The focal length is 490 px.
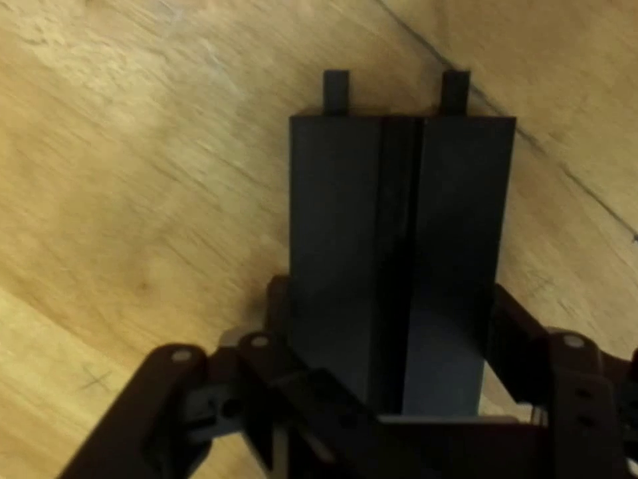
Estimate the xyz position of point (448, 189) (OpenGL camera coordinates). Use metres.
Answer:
(0.038, 0.015, -0.147)

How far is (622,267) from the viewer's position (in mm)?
168

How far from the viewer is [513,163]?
15.8 cm

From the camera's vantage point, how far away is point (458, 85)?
0.483 feet

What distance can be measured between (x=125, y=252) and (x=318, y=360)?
0.077m

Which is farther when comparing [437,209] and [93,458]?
[437,209]

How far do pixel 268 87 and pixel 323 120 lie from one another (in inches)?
0.96

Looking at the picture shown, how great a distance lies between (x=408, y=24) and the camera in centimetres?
14.6

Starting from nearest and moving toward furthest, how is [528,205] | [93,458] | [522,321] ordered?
[93,458] → [522,321] → [528,205]

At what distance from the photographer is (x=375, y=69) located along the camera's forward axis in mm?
150

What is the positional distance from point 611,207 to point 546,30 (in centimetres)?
6.0

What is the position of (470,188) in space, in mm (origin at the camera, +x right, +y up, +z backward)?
(45, 15, -147)

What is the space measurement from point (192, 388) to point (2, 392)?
128 millimetres

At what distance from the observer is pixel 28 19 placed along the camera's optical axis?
14.7cm

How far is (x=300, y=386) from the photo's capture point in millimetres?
95

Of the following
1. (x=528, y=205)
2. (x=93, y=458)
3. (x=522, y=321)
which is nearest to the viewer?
(x=93, y=458)

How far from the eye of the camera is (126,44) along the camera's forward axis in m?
0.149

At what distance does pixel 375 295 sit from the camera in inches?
6.20

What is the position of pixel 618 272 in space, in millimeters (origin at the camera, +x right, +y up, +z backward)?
(100, -11, -169)

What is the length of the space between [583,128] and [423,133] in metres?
0.053

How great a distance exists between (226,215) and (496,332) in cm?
9.4

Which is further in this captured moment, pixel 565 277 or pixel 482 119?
pixel 565 277
